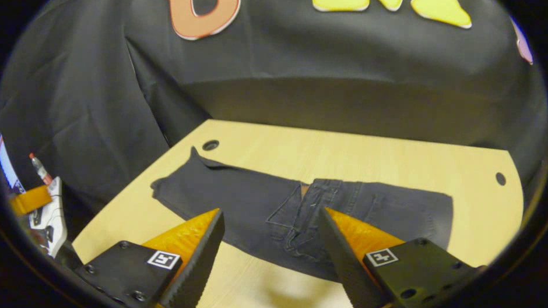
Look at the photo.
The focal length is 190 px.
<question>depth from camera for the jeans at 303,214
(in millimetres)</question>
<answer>274 millimetres.</answer>
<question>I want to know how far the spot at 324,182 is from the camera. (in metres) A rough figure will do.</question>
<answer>0.31 metres or so.</answer>
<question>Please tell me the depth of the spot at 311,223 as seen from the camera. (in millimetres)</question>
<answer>It's about 256 millimetres away.</answer>
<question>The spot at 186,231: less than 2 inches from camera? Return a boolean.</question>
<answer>false</answer>
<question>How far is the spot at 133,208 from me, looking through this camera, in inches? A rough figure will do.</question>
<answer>Depth: 13 inches.</answer>
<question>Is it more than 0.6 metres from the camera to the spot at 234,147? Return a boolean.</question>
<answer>false</answer>
